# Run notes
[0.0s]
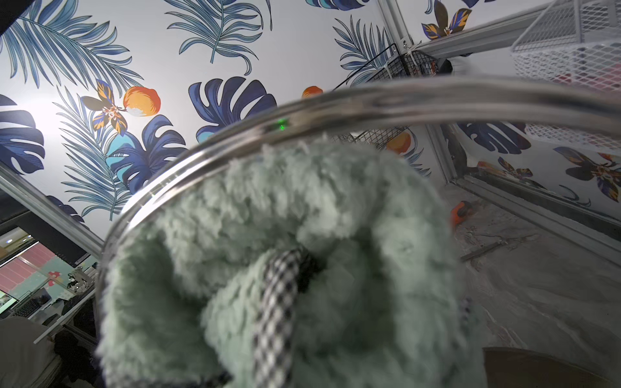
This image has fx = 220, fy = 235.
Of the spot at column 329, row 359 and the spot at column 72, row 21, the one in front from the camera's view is the spot at column 329, row 359.
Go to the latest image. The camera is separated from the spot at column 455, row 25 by 0.430 meters.
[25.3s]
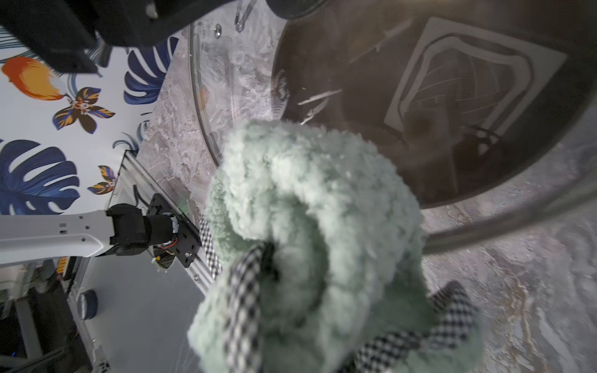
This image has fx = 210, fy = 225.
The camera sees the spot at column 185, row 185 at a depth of 0.491 meters.
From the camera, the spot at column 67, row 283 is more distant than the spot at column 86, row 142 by 0.201 meters.
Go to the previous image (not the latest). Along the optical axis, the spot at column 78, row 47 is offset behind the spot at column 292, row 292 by 0.445 meters.
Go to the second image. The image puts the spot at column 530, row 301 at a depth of 0.228 meters.
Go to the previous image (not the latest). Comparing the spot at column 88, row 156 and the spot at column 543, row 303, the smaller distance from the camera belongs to the spot at column 543, row 303.
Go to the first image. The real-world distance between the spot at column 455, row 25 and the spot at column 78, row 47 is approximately 0.833 meters.
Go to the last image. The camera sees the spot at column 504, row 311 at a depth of 0.237 meters.
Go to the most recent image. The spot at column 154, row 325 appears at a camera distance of 0.511 meters.
